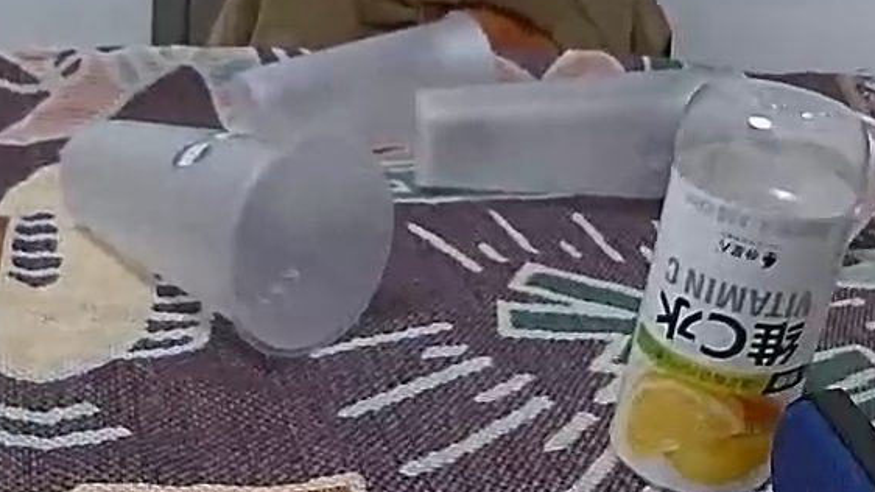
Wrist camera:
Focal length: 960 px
**Question:** Would the frosted plastic cup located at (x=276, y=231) be on the right or left hand side of a person looking over the camera's shoulder?
**Answer:** left

**Question:** Which side of the frame, right or left, holds the frosted plastic cup?
**Answer:** left

